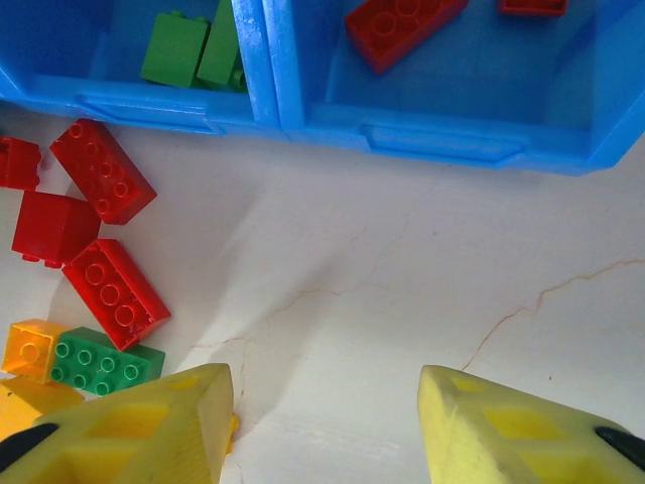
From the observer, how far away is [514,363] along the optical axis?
23.0 centimetres

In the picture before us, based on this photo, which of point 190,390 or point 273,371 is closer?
point 190,390

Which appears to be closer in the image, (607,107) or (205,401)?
(205,401)

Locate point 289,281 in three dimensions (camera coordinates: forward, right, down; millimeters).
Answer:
(248, -19, 25)

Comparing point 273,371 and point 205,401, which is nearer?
point 205,401

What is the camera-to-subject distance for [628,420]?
0.222 m

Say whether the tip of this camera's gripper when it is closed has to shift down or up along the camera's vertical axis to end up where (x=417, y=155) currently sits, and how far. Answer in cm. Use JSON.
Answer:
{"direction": "up", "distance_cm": 7.9}

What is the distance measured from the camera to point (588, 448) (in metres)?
0.059

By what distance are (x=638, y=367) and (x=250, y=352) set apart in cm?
22.6

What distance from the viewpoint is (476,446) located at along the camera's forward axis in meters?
0.062

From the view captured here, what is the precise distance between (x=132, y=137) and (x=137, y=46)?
0.059m

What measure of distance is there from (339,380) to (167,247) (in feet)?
0.456

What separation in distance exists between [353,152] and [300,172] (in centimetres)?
3.5

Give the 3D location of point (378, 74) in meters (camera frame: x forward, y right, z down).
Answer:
(0.231, 0.034, -0.098)

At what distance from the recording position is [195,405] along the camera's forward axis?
71mm

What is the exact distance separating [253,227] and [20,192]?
170 millimetres

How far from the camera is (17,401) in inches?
9.42

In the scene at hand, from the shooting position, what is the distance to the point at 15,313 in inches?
10.77

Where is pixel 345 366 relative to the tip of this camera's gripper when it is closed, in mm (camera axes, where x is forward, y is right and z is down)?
(149, 14, 43)

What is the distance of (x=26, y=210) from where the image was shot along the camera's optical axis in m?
0.238

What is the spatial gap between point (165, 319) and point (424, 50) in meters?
0.229

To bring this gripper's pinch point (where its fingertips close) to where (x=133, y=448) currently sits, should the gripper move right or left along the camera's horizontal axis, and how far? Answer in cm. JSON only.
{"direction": "left", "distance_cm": 2.9}

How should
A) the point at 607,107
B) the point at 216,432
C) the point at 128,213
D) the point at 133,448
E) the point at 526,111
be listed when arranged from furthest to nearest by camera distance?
the point at 128,213 > the point at 526,111 > the point at 607,107 > the point at 216,432 > the point at 133,448

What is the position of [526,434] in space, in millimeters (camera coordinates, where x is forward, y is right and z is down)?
(72, 38, 35)

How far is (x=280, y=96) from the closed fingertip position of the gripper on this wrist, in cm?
12.8

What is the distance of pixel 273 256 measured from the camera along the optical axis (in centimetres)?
24.9

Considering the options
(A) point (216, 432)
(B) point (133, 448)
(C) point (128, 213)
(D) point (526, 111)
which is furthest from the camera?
(C) point (128, 213)
